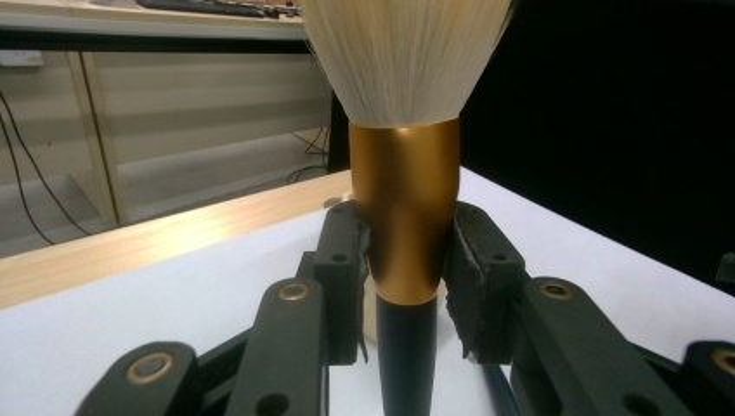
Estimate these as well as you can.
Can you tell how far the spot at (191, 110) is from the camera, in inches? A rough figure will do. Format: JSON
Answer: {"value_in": 55}
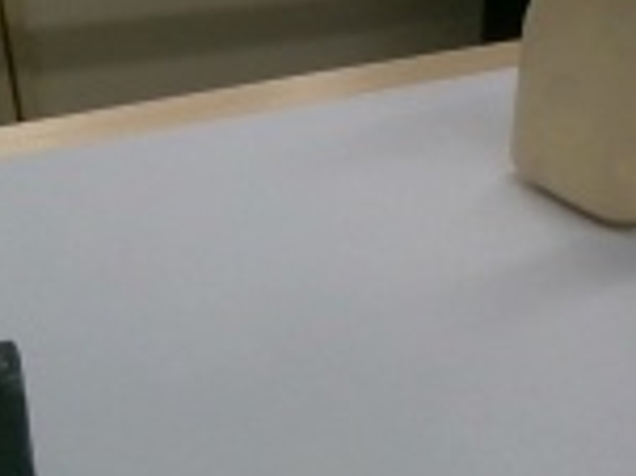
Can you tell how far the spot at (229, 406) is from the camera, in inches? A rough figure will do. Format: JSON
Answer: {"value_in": 11}
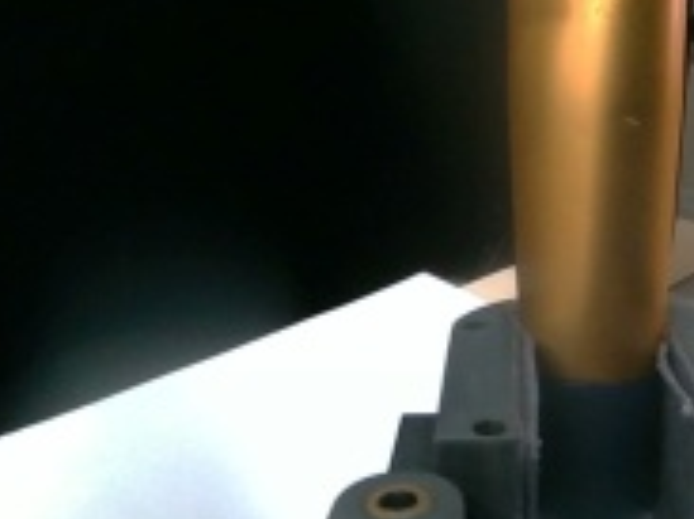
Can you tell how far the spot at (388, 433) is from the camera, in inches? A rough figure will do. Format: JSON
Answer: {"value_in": 18}
